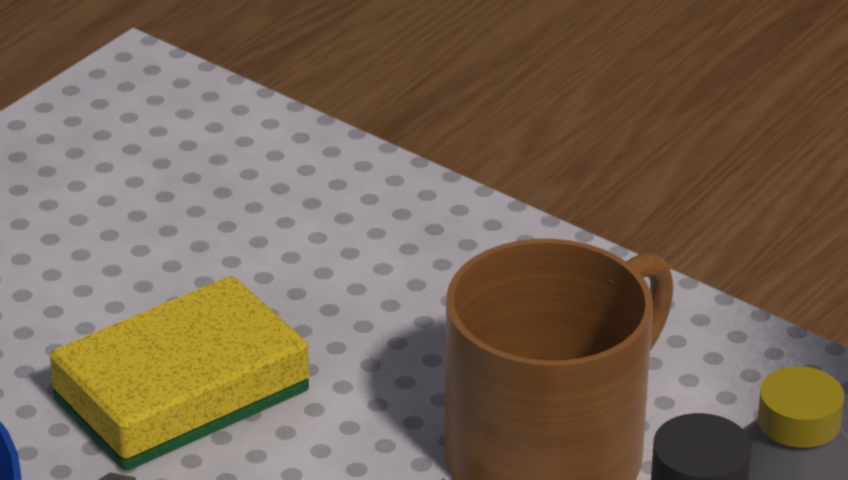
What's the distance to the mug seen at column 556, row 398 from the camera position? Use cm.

118cm

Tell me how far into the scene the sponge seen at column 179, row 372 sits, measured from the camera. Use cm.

125cm

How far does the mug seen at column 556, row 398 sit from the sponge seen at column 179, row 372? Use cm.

17cm

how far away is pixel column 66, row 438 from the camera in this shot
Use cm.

125cm

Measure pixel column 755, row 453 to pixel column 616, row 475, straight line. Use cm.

16cm

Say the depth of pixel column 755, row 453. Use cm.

106cm

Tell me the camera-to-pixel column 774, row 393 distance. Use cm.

106cm

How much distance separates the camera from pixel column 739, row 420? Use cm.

126cm

